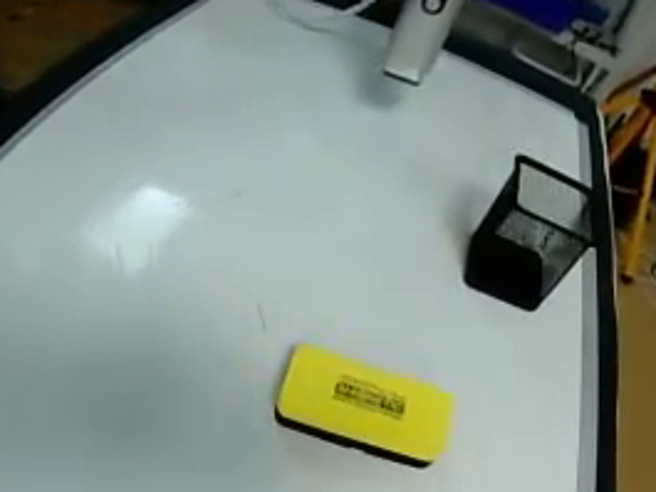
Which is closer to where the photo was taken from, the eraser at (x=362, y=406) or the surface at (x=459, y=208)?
eraser at (x=362, y=406)
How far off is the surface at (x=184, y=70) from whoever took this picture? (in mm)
556
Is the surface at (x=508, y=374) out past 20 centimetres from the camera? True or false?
True.
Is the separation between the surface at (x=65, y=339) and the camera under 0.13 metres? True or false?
False.
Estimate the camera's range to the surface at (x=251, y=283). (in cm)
38.8
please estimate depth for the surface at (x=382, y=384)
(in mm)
324
